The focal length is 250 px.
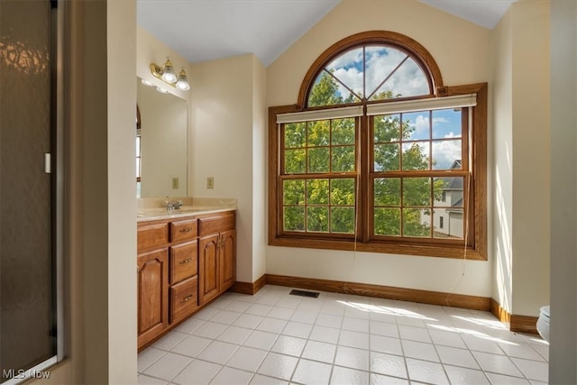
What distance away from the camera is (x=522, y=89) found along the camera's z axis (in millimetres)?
1889

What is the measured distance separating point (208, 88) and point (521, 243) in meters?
3.13

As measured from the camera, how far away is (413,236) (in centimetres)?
246

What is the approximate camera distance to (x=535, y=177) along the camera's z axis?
6.10 feet

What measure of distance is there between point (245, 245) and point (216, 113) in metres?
1.44

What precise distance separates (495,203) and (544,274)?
60cm

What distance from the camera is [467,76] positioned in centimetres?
227

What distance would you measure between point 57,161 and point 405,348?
2180 millimetres

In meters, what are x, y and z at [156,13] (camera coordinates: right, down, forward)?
(-1.09, -1.48, 2.08)

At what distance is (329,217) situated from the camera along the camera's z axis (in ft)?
8.91

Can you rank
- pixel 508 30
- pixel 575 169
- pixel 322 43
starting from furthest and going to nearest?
pixel 322 43, pixel 508 30, pixel 575 169

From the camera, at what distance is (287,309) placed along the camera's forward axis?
7.32 ft

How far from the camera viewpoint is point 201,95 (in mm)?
2758

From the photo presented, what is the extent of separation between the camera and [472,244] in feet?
7.49

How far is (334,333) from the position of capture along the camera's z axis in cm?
186

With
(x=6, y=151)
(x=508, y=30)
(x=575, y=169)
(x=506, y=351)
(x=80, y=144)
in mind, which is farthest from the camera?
(x=508, y=30)

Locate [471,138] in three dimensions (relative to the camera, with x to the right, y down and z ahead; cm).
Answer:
(164, -49, 227)

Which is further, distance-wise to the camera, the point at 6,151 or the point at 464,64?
the point at 464,64

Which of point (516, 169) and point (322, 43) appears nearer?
point (516, 169)

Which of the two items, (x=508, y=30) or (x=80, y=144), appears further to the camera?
(x=508, y=30)

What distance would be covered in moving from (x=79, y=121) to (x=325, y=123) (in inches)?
83.8

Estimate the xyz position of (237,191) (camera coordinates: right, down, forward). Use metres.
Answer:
(-0.53, -0.01, 2.62)

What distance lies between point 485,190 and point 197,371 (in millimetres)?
2601
